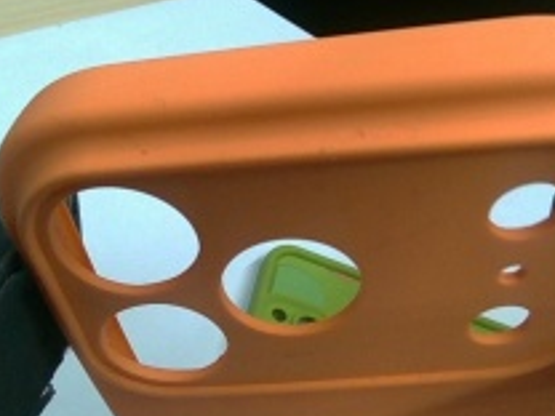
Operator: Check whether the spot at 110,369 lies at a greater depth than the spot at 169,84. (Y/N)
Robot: Y
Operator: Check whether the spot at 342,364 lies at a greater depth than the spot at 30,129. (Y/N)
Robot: Y
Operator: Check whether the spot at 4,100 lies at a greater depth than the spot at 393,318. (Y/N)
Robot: Y
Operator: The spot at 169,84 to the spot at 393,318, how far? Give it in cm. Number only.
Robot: 4.1
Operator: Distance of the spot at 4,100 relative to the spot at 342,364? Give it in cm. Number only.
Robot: 29.8
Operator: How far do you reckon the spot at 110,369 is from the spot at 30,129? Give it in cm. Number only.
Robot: 4.1
